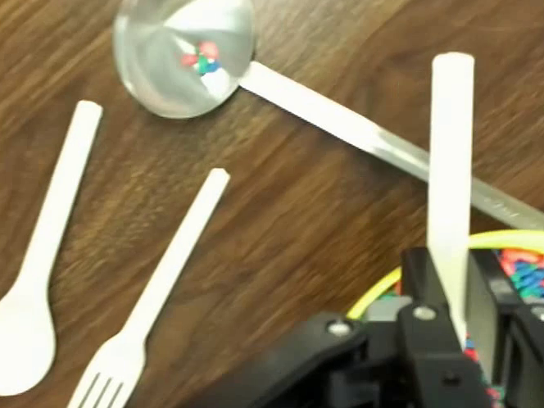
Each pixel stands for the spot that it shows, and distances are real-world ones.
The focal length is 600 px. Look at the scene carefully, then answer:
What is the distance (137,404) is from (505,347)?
0.782ft

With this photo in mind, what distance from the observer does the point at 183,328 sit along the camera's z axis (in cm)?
31.4

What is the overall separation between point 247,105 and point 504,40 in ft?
0.428

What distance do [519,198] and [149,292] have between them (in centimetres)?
19.4

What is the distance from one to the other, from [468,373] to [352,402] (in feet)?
0.099

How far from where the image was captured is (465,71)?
15.9 centimetres

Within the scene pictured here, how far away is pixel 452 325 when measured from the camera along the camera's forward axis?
0.395 ft

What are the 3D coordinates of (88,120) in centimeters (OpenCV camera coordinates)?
(-8.5, -3.9, 29.3)

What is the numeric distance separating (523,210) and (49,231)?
22.6 centimetres

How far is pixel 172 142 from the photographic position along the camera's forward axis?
0.976 ft

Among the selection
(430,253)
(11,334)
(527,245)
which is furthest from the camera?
(11,334)

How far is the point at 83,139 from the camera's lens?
0.963 ft

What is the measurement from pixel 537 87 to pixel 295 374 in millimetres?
246

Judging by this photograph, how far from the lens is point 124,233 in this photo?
11.99 inches

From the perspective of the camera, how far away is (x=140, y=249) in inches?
12.06

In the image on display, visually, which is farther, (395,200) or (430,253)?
(395,200)

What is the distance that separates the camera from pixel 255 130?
0.297m

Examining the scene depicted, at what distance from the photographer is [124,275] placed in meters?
0.308

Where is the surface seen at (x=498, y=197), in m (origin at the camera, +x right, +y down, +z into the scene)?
(0.108, -0.003, 0.276)

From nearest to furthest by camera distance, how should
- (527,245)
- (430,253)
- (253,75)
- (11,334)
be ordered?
(430,253)
(527,245)
(253,75)
(11,334)

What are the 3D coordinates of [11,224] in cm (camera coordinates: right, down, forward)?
(-12.4, 1.0, 30.3)

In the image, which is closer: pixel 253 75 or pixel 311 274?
pixel 253 75

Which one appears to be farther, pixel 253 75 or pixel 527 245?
pixel 253 75
